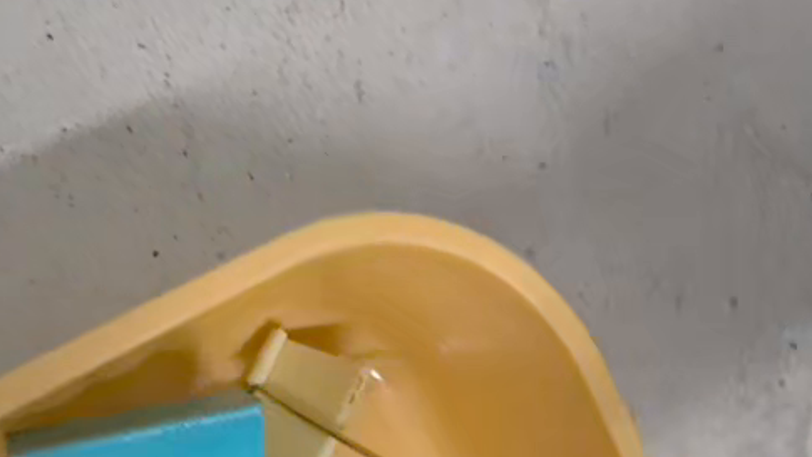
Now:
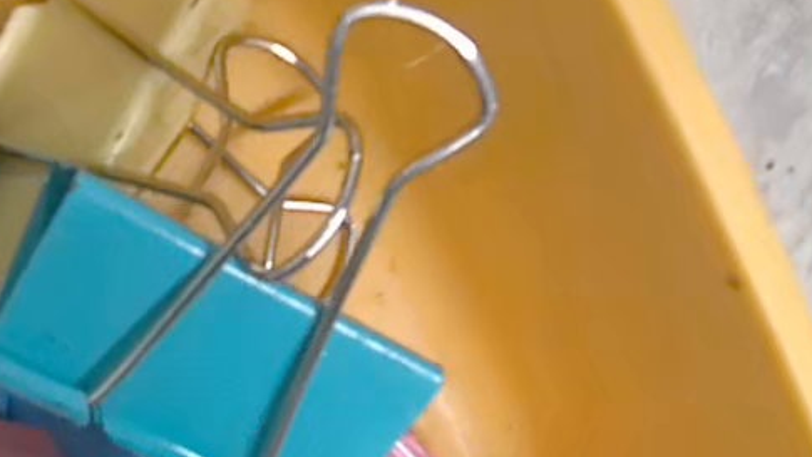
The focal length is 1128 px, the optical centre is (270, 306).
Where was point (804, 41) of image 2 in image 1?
[778, 417]
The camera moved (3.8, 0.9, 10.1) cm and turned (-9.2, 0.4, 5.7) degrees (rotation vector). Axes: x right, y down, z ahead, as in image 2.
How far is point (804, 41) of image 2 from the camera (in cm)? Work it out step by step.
In image 1: (778, 417)
Lens distortion: small, but non-square pixels can throw off triangulation
Estimated depth ≈ 19.4 cm
